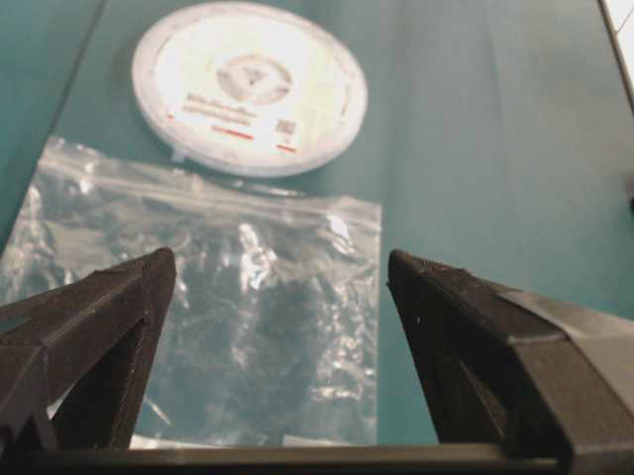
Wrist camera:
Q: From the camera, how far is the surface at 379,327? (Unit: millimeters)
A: Estimated at 385 mm.
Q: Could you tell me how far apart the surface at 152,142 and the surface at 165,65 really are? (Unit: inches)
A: About 2.8 in apart.
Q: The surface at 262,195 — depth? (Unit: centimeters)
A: Approximately 42.4 cm.
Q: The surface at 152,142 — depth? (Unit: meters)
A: That's 0.431 m.
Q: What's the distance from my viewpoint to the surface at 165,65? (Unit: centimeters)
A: 46.5 cm, roughly.
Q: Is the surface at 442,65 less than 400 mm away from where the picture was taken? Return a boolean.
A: false
